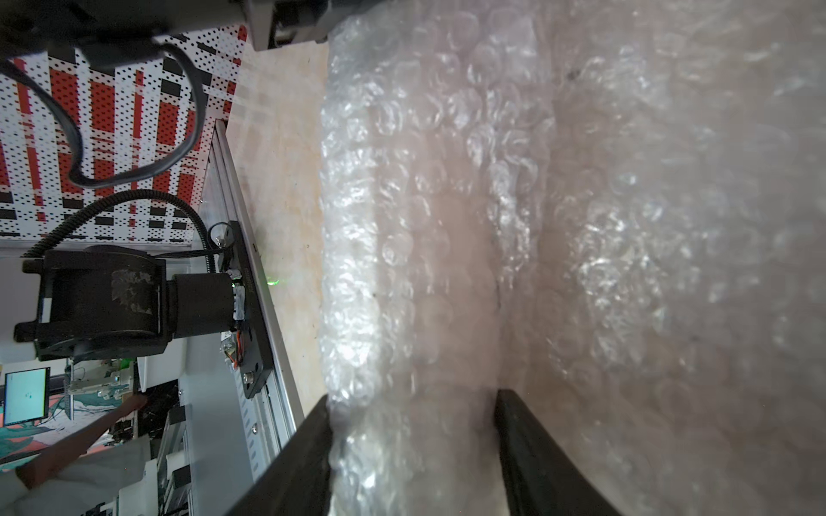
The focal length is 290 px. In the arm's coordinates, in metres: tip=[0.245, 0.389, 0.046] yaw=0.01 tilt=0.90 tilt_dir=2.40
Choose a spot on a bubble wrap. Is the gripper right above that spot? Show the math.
Bubble wrap: at (574, 173)
Where the gripper would land: (480, 388)
Offset right in the picture ~ 0.042 m
Offset up in the picture ~ 0.077 m
Picture right, in the arm's axes = (cos(yaw), sin(yaw)) = (cos(0.01), sin(0.01)) = (1.000, 0.010)
Picture up, in the arm's axes = (-sin(yaw), cos(yaw)) = (-0.010, 1.000)
Move = offset right * picture right + offset up * picture up = 0.042 * (1.000, 0.010) + 0.077 * (-0.010, 1.000) = (0.041, 0.077) m
Target = tip + move = (0.245, 0.389) + (0.041, 0.077) = (0.286, 0.466) m
Length of the move = sqrt(0.041**2 + 0.077**2) = 0.087 m
Lined up (within 0.02 m)? 0.087 >= 0.02, so no
